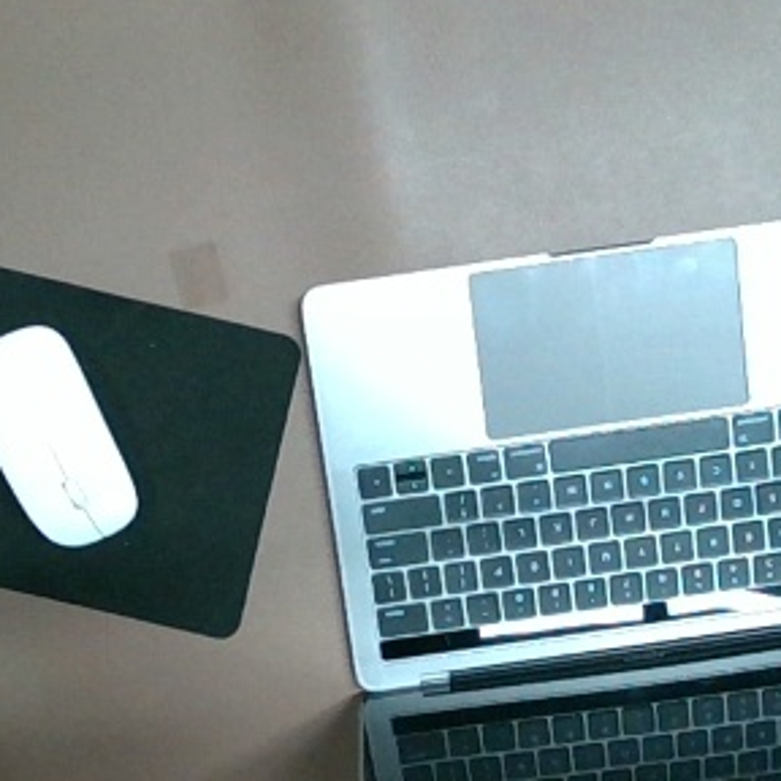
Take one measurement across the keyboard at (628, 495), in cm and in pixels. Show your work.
Actual span ≈ 9.0 cm
Edges: (619, 431), (644, 602)
Apparent span = √((644 - 619)² + (602 - 431)²) = 173 px
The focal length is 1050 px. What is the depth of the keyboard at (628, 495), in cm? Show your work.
Distance = focal length · actual span / apparent span = 1050 · 9.0 / 173 = 54.6 cm
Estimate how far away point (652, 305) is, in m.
0.523
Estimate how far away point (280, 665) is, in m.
0.558
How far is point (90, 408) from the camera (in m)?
0.516
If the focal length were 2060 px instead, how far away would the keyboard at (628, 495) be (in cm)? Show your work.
Distance = focal length · actual span / apparent span = 2060 · 9.0 / 173 = 107.2 cm
